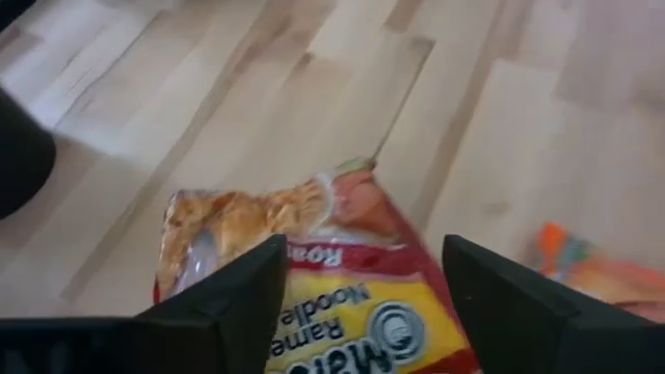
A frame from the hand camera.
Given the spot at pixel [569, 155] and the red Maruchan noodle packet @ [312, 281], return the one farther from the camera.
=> the spot at pixel [569, 155]
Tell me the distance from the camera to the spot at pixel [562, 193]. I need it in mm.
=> It's 191 mm away.
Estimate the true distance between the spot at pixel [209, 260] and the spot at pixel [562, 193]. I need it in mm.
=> Estimated: 192 mm.
